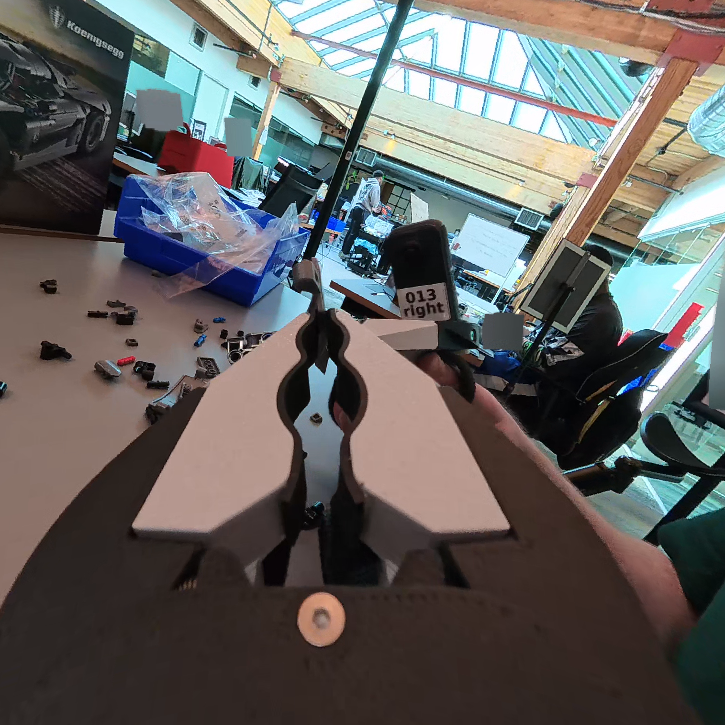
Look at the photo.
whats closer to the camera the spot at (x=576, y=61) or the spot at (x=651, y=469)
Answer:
the spot at (x=651, y=469)
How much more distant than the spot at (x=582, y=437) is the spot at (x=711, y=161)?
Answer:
approx. 2.97 metres
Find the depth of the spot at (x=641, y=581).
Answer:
approx. 0.35 metres
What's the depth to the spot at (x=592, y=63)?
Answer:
approx. 4.21 metres
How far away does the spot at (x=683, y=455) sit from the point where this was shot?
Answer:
approx. 0.51 metres
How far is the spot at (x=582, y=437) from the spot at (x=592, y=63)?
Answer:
approx. 4.37 metres
